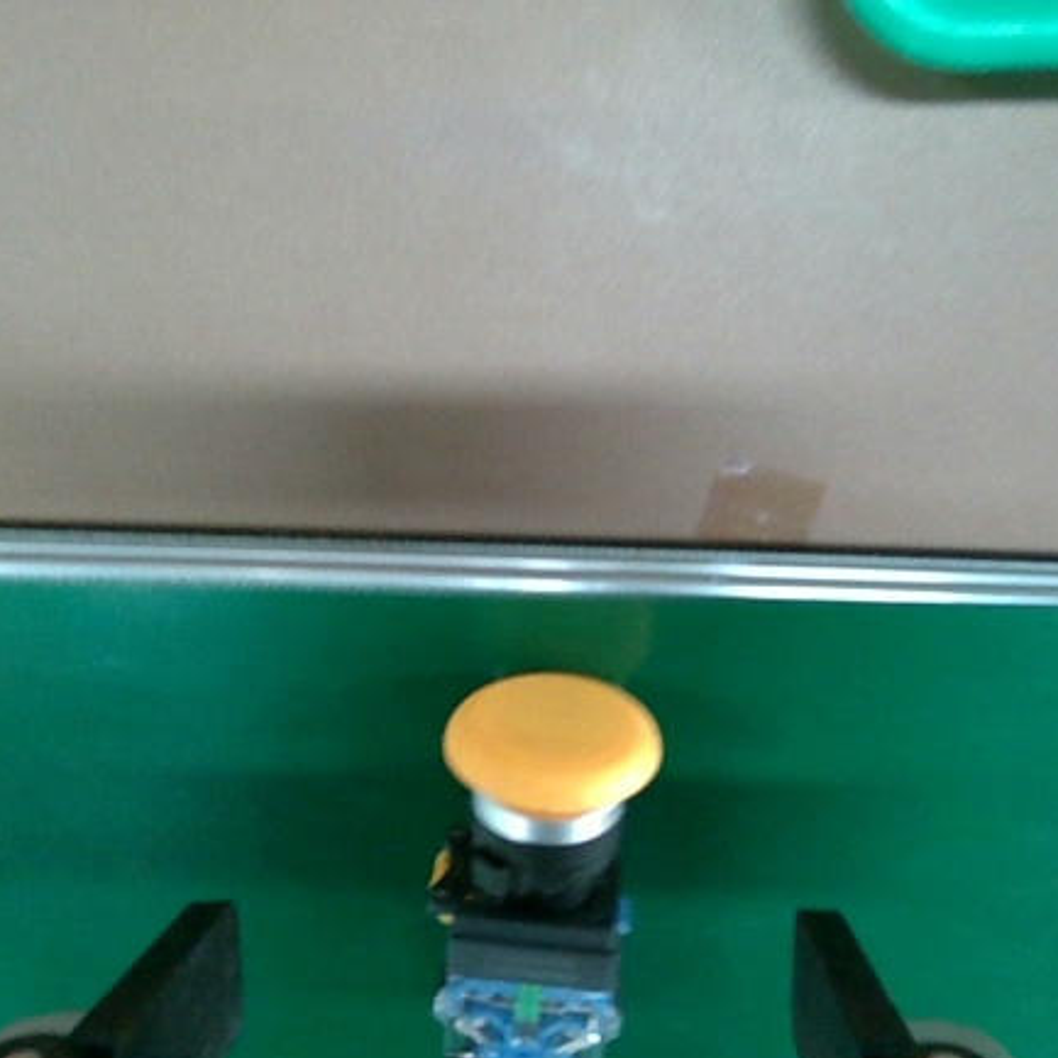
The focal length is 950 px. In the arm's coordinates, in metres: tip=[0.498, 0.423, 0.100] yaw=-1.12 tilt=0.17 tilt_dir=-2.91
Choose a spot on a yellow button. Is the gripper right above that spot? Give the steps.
Yellow button: at (550, 868)
Spot straight below the gripper: (536, 857)
Offset right in the image ≈ 0.003 m
Offset up in the image ≈ -0.003 m
Image right, in the arm's axes = (cos(yaw), sin(yaw)) = (cos(-1.12), sin(-1.12)) = (0.436, -0.900)
Image up, in the arm's axes = (-sin(yaw), cos(yaw)) = (0.900, 0.436)
Move = offset right × image right + offset up × image up = 0.003 × (0.436, -0.900) + (-0.003) × (0.900, 0.436) = (-0.001, -0.004) m
New position = tip + move = (0.498, 0.423) + (-0.001, -0.004) = (0.497, 0.419) m
Distance to move = √((-0.001)² + (-0.004)²) = 0.004 m
Lined up (within 0.02 m)? 0.004 < 0.02, so yes
